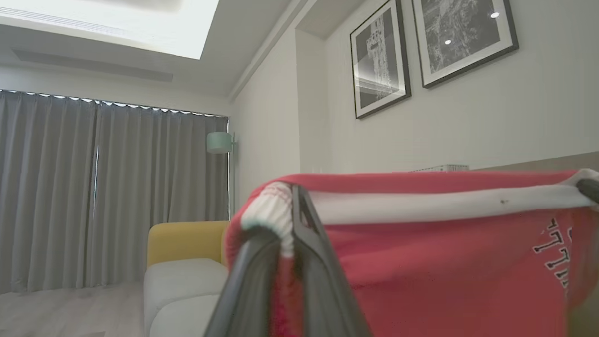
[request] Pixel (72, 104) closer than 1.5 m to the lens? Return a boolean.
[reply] false
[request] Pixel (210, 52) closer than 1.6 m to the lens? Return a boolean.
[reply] false
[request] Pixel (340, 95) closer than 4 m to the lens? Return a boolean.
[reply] true
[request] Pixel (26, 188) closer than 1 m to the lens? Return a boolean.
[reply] false
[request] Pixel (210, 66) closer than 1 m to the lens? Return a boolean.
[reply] false
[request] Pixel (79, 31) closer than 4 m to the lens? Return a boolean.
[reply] true
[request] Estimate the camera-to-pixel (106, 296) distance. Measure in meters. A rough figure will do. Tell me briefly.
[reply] Pixel (106, 296) is at a depth of 2.4 m.
